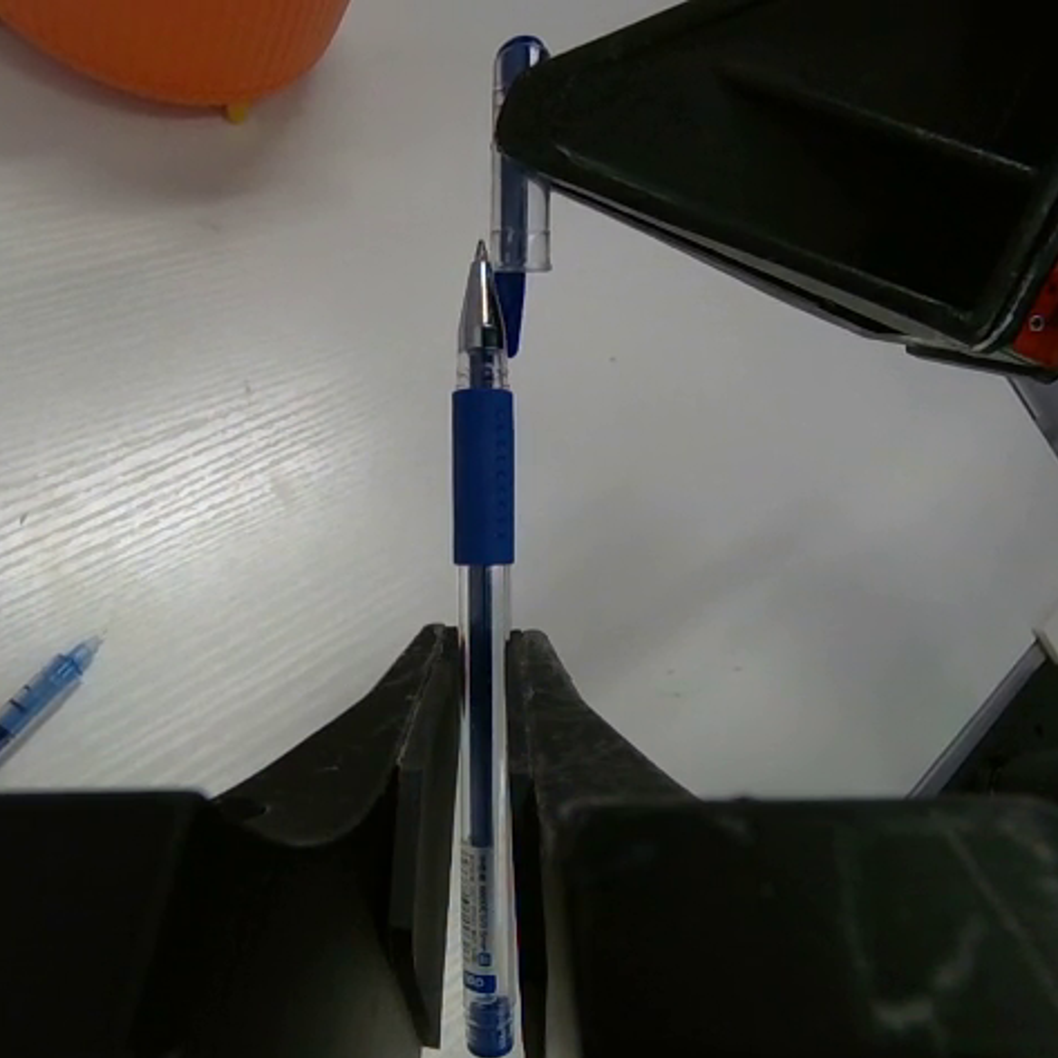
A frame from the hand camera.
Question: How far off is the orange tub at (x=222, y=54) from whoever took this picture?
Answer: 30.3 cm.

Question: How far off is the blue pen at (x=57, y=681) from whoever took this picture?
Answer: 24.7 cm.

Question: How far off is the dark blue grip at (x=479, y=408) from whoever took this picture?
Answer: 14.1 cm.

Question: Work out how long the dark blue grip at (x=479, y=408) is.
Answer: 2.8 cm.

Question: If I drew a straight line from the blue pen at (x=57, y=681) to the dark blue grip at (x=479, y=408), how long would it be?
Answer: 17.4 cm.

